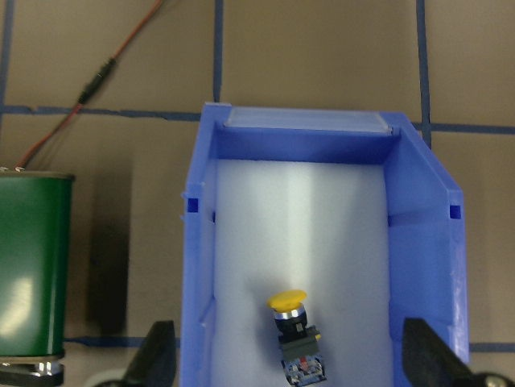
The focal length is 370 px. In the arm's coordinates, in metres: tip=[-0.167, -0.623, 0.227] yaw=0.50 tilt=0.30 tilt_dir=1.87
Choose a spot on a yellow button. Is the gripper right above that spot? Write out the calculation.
Yellow button: pixel (285, 301)
Where the gripper would land: (260, 292)
Error right in the image ≈ 0.020 m
Error up in the image ≈ -0.007 m
Image right, in the arm's axes = (cos(yaw), sin(yaw)) = (cos(0.50), sin(0.50)) = (0.878, 0.479)
Image up, in the arm's axes = (-sin(yaw), cos(yaw)) = (-0.479, 0.878)
Move = error right × image right + error up × image up = 0.020 × (0.878, 0.479) + (-0.007) × (-0.479, 0.878) = (0.021, 0.003) m
Goal = tip + move = (-0.167, -0.623) + (0.021, 0.003) = (-0.146, -0.620) m
Length of the move = √(0.021² + 0.003²) = 0.021 m
Lined up (within 0.02 m)? 0.021 ≥ 0.02, so no
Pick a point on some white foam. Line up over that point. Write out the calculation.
White foam: pixel (301, 225)
Where the gripper would land: (260, 292)
Error right in the image ≈ 0.042 m
Error up in the image ≈ 0.065 m
Image right, in the arm's axes = (cos(yaw), sin(yaw)) = (cos(0.50), sin(0.50)) = (0.878, 0.479)
Image up, in the arm's axes = (-sin(yaw), cos(yaw)) = (-0.479, 0.878)
Move = error right × image right + error up × image up = 0.042 × (0.878, 0.479) + 0.065 × (-0.479, 0.878) = (0.006, 0.077) m
Goal = tip + move = (-0.167, -0.623) + (0.006, 0.077) = (-0.161, -0.546) m
Length of the move = √(0.006² + 0.077²) = 0.077 m
Lined up to begin with (within 0.02 m)? 0.077 ≥ 0.02, so no
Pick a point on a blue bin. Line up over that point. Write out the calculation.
Blue bin: pixel (424, 199)
Where the gripper would land: (260, 292)
Error right in the image ≈ 0.133 m
Error up in the image ≈ 0.077 m
Image right, in the arm's axes = (cos(yaw), sin(yaw)) = (cos(0.50), sin(0.50)) = (0.878, 0.479)
Image up, in the arm's axes = (-sin(yaw), cos(yaw)) = (-0.479, 0.878)
Move = error right × image right + error up × image up = 0.133 × (0.878, 0.479) + 0.077 × (-0.479, 0.878) = (0.080, 0.131) m
Goal = tip + move = (-0.167, -0.623) + (0.080, 0.131) = (-0.087, -0.492) m
Length of the move = √(0.080² + 0.131²) = 0.153 m
Lined up to begin with (within 0.02 m)? 0.153 ≥ 0.02, so no
